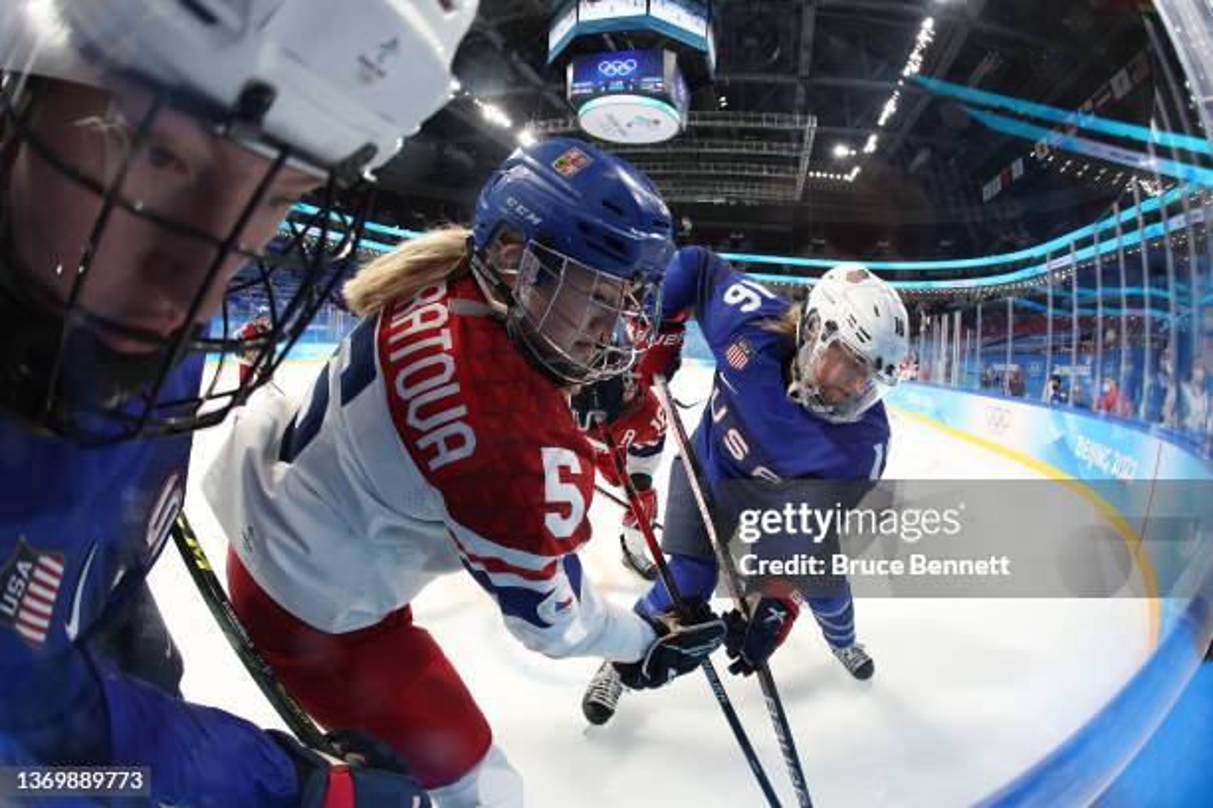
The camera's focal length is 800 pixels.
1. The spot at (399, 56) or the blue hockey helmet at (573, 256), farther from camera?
The blue hockey helmet at (573, 256).
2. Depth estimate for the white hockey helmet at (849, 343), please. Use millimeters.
1516 mm.
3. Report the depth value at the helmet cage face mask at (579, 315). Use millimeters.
972 mm.
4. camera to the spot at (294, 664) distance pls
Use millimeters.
1011 mm.
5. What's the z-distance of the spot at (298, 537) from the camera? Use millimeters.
924 mm.
